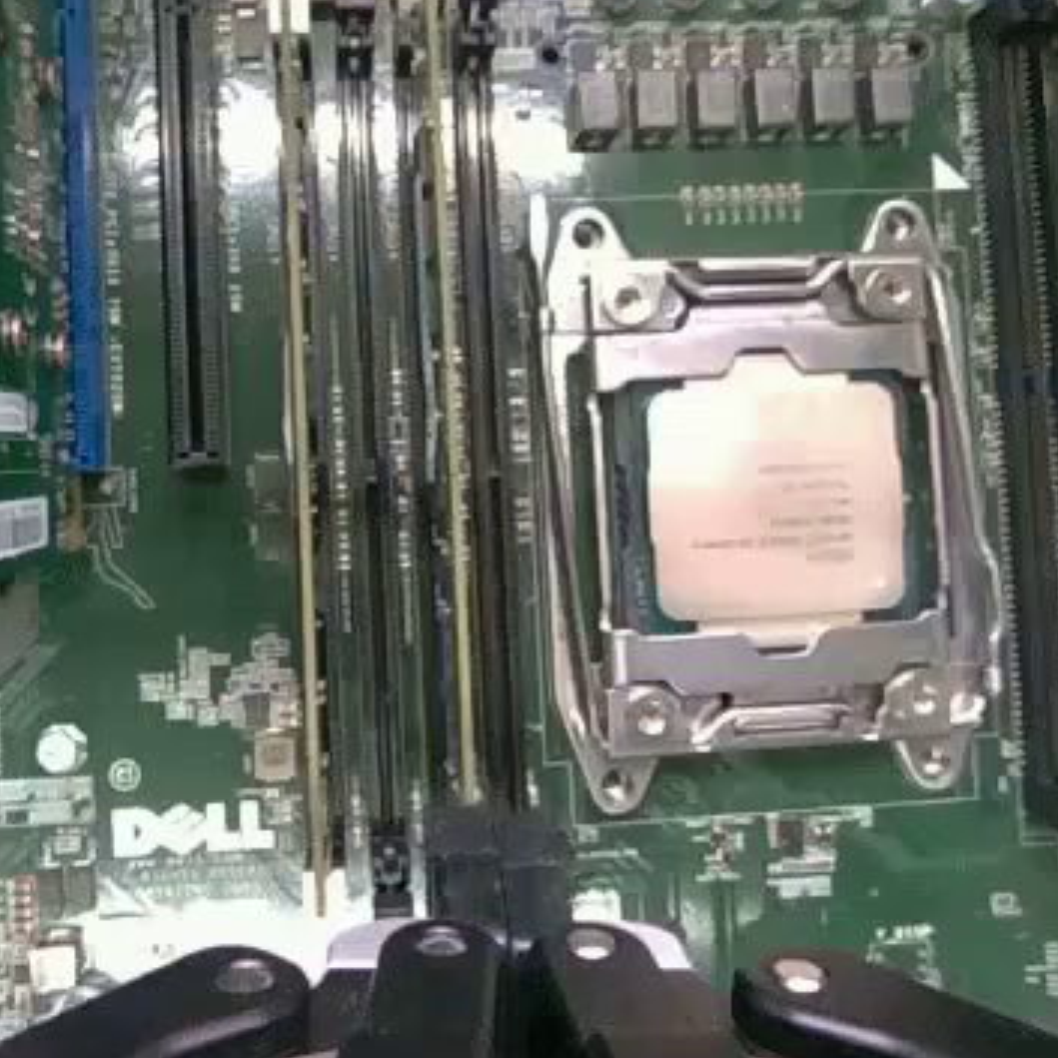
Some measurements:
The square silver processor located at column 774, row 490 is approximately 1.7 in in width.
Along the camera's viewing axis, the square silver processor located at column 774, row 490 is 7.8 in out.
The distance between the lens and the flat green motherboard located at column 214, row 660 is 7.8 in.
